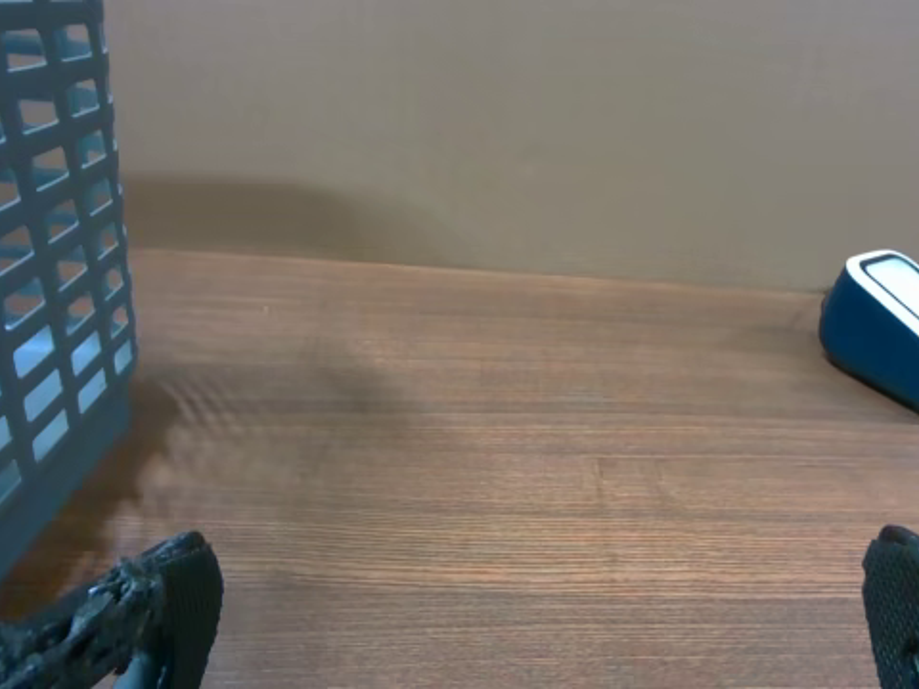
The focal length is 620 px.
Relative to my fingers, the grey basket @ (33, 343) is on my left.
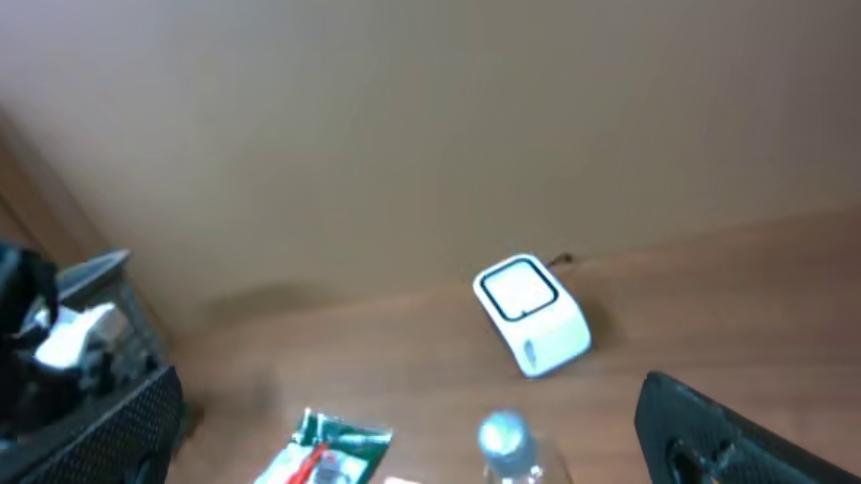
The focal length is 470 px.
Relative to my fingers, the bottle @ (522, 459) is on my right.
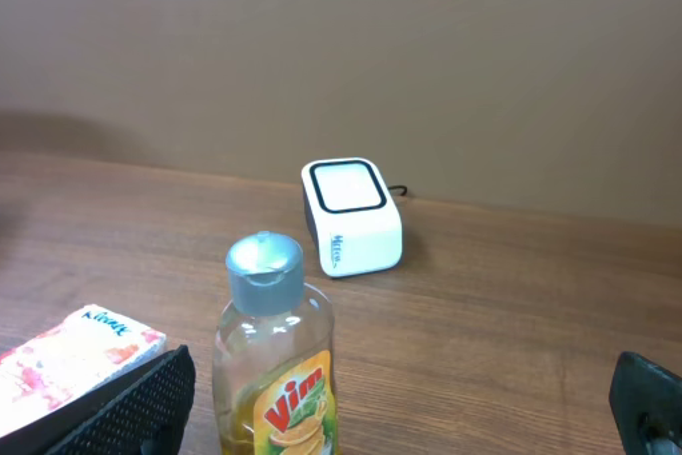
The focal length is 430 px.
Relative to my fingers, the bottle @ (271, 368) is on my left.
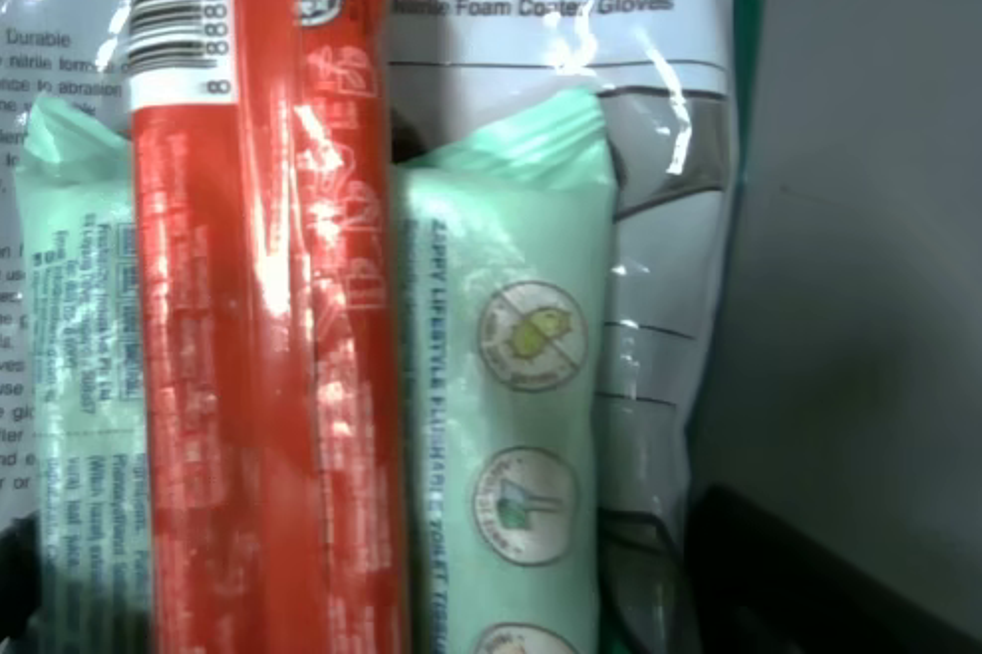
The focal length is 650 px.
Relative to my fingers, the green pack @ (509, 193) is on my right.
